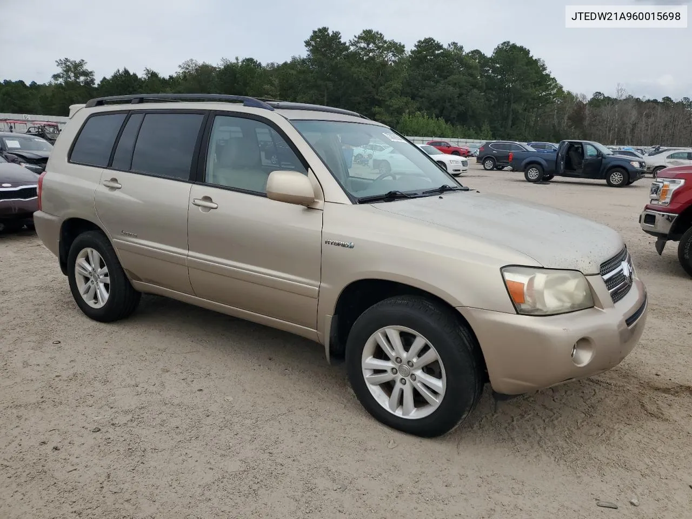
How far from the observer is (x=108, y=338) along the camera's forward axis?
4527 millimetres

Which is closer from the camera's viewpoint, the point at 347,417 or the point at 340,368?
the point at 347,417

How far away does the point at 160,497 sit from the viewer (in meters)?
2.60

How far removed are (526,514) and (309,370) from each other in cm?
189

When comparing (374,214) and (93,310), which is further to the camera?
(93,310)

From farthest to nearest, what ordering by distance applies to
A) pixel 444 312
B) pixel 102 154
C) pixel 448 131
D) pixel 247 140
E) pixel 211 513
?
pixel 448 131 > pixel 102 154 > pixel 247 140 > pixel 444 312 > pixel 211 513

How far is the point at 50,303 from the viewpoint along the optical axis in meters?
5.45

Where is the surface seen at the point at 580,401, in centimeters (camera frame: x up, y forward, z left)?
(-91, 356, -149)

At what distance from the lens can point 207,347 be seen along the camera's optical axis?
14.4ft

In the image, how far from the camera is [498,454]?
301 cm

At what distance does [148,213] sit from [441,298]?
94.7 inches

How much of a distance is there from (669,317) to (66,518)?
201 inches

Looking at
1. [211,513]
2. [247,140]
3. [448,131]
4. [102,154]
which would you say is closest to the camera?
[211,513]

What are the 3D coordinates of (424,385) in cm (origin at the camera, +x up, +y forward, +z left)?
(-69, 305, -43)

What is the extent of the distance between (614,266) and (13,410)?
3625 mm

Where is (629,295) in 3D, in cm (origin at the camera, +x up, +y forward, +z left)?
(-21, 322, -163)

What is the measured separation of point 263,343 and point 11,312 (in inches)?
99.3

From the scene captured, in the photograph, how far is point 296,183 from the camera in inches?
129

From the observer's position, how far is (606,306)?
2.91 metres

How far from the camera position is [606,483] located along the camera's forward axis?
274 centimetres

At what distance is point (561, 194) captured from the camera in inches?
704

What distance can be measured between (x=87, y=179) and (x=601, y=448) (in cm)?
425
